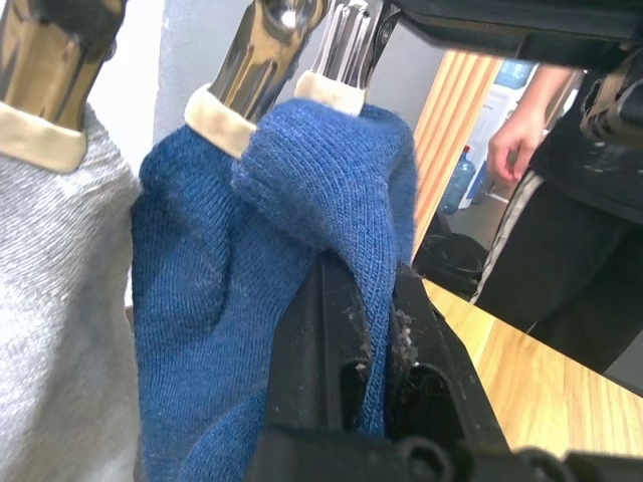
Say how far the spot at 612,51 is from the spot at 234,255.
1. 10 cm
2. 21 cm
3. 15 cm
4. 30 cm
1.
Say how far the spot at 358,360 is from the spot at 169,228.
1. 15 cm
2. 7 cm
2.
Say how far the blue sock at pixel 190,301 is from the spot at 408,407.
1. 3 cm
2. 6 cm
2.
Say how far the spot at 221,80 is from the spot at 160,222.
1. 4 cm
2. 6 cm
1.
